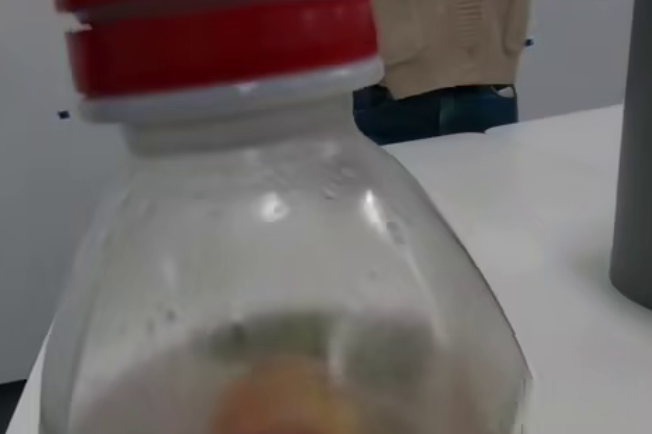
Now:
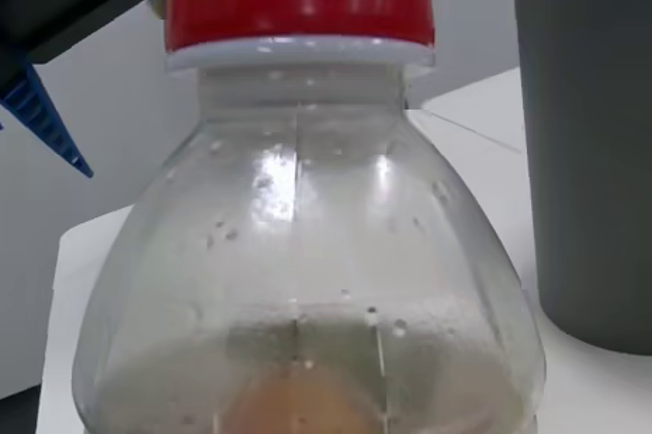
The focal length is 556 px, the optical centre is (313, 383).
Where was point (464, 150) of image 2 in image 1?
[529, 165]
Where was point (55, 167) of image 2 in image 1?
[111, 162]
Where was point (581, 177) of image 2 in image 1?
out of view
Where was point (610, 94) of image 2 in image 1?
out of view
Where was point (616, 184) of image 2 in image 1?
out of view
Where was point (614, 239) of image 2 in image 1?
out of view
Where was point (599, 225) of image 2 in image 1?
out of view
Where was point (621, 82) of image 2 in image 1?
out of view
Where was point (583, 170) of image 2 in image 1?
out of view
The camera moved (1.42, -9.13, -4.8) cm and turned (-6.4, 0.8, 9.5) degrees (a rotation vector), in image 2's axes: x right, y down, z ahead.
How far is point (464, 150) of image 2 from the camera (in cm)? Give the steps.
In image 1: (529, 165)
Lens distortion: small
Without the rotation = (529, 165) rotated by (6.4, -0.8, -9.5) degrees = (486, 57)
Disparity in y = 57 − 150 = -93 px
Pixels from centre = 57 − 383 = -326 px
Depth = (focal length × move down − pixels from centre × move ahead) ÷ disparity = (556 × (-9.13) − (-326) × (-4.8)) ÷ (-93) = (-5076.28 − 1564.8) ÷ (-93) = -6641.08 ÷ (-93) = 71.4 cm
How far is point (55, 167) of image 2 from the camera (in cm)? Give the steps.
In image 1: (111, 162)
Lens distortion: small
Without the rotation = (111, 162) rotated by (6.4, -0.8, -9.5) degrees = (51, 125)
Disparity in y = 125 − 167 = -42 px
Pixels from centre = 125 − 383 = -258 px
Depth = (focal length × move down − pixels from centre × move ahead) ÷ disparity = (556 × (-9.13) − (-258) × (-4.8)) ÷ (-42) = (-5076.28 − 1238.4) ÷ (-42) = -6314.68 ÷ (-42) = 150.3 cm
